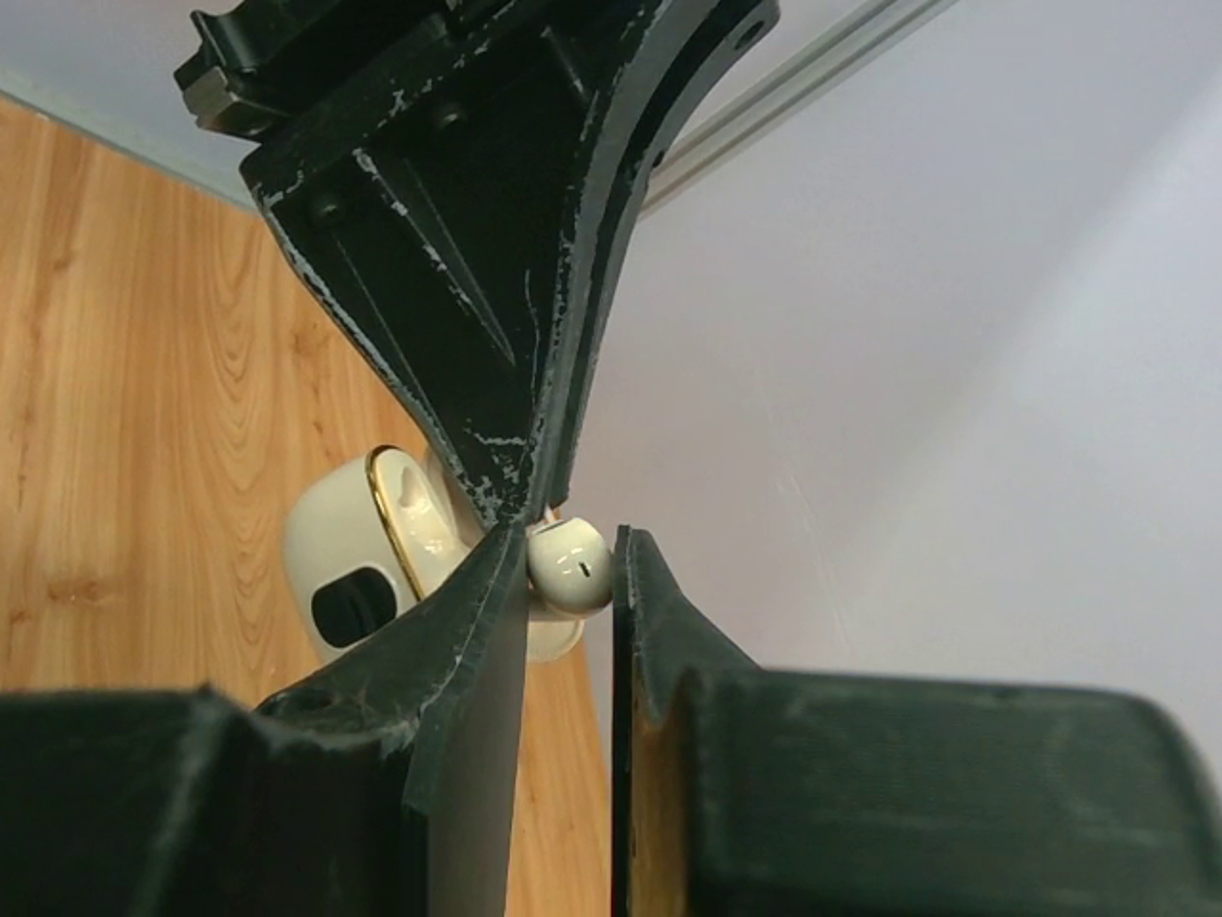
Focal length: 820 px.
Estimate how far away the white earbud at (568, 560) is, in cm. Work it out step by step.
Physical size ≈ 1.7 cm
Opposite edges: (568, 520), (568, 614)
Size in the image = 614 - 520 = 94 px
Depth = focal length × physical size / size in the image = 820 × 1.7 / 94 = 14.8 cm
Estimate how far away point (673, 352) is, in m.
0.759
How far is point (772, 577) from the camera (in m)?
0.644
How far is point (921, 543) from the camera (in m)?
0.579
